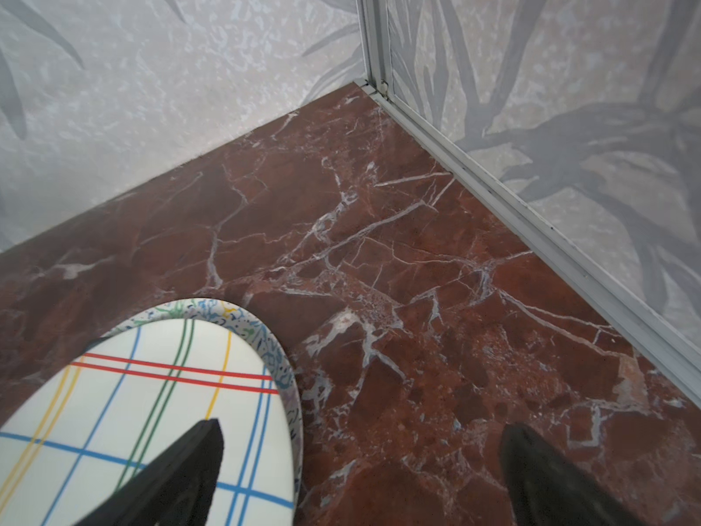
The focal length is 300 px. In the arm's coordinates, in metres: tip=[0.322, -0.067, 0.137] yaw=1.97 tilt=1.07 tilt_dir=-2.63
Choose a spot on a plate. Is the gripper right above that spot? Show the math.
Plate: at (131, 409)
Spot straight below the gripper: (406, 459)
Error right in the picture: about -0.210 m
Error up in the picture: about 0.031 m
Picture right, in the arm's axes = (cos(yaw), sin(yaw)) = (cos(1.97), sin(1.97)) = (-0.389, 0.921)
Picture up, in the arm's axes = (-sin(yaw), cos(yaw)) = (-0.921, -0.389)
Move = error right * picture right + error up * picture up = -0.210 * (-0.389, 0.921) + 0.031 * (-0.921, -0.389) = (0.053, -0.205) m
Target = tip + move = (0.322, -0.067) + (0.053, -0.205) = (0.375, -0.272) m
Length of the move = sqrt(0.053^2 + (-0.205)^2) = 0.212 m
Lined up (within 0.02 m)? 0.212 >= 0.02, so no
